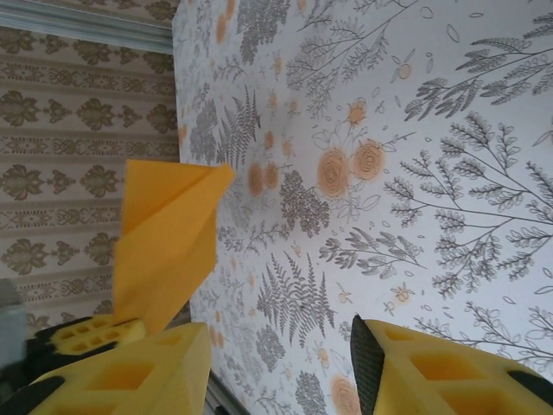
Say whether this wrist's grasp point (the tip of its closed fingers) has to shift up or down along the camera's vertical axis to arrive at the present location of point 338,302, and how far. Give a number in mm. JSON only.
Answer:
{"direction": "down", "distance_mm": 46}

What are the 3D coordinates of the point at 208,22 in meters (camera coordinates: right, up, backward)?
(-0.110, 0.288, -0.524)

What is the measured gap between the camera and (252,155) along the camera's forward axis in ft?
1.367

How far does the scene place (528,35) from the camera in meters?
0.156

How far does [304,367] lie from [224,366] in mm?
262

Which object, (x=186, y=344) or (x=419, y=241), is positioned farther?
(x=419, y=241)

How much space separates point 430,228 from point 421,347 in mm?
149

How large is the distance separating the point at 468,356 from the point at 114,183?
2.481ft

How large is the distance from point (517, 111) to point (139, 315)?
0.952 ft

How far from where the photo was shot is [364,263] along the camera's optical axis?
0.259 metres

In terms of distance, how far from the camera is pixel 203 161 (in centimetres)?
58.2

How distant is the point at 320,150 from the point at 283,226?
3.90 inches

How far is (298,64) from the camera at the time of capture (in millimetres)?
319

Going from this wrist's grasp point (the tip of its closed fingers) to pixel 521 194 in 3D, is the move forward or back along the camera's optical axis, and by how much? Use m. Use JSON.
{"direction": "forward", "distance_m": 0.069}

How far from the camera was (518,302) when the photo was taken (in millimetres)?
166

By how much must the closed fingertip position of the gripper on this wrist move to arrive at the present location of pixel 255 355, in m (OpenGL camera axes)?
(-0.033, -0.160, -0.350)

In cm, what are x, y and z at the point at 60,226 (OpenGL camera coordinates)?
(-43.2, -3.7, -66.2)

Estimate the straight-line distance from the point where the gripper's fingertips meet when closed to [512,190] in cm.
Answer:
14.2

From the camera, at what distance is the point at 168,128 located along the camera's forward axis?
77.3 cm

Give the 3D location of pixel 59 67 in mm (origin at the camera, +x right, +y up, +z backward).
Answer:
(-442, 282, -671)

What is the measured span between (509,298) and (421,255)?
0.178 feet

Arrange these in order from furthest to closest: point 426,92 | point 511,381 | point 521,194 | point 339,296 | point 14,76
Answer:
point 14,76 → point 339,296 → point 426,92 → point 521,194 → point 511,381

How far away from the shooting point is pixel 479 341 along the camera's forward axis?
0.184 meters

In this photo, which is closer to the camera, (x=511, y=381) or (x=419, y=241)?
(x=511, y=381)

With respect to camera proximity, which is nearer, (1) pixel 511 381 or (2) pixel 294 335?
(1) pixel 511 381

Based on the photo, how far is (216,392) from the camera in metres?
0.599

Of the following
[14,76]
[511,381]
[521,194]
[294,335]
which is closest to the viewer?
[511,381]
